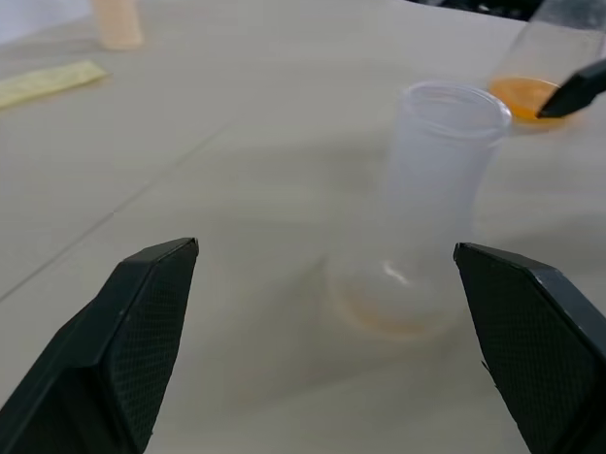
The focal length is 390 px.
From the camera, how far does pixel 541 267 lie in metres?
0.07

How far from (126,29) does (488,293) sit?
57.9 cm

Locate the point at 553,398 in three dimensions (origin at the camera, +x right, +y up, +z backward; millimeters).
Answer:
(42, -29, -64)

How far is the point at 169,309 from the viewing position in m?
0.08

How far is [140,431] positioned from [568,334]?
0.241 feet

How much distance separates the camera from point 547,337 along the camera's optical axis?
0.07 metres

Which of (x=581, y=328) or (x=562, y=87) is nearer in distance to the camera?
(x=581, y=328)

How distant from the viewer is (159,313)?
7.2 centimetres

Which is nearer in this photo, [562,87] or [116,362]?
[116,362]

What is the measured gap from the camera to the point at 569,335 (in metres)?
0.06

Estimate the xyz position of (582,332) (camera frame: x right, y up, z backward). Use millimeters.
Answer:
(44, -17, -60)

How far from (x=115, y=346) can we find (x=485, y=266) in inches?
3.02

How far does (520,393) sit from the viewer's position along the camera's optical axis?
0.07 metres

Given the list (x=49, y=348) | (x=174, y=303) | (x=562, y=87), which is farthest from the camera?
(x=562, y=87)

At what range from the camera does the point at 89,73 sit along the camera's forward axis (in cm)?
45.7

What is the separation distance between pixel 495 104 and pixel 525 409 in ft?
0.41

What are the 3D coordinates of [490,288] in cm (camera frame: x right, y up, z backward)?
(4.1, -1.4, -8.4)

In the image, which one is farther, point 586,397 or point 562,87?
point 562,87

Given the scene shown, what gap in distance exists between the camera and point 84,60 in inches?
19.68

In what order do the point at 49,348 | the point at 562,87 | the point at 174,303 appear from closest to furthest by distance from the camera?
the point at 49,348 < the point at 174,303 < the point at 562,87

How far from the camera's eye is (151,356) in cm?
6.9

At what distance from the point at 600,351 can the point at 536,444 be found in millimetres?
23
